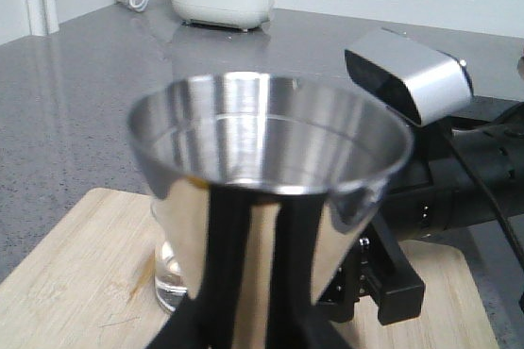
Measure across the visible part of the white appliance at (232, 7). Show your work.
Actual span: about 20.5 cm
Opposite edges: (172, 7), (272, 7)
Apparent span = 272 - 172 = 100 px
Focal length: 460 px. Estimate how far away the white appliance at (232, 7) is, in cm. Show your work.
Distance = focal length * actual span / apparent span = 460 * 20.5 / 100 = 94.3 cm
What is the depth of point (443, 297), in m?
0.290
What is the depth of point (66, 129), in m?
0.487
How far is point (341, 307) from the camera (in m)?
0.220
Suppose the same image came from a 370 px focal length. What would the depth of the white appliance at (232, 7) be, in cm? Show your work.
Distance = focal length * actual span / apparent span = 370 * 20.5 / 100 = 75.8 cm
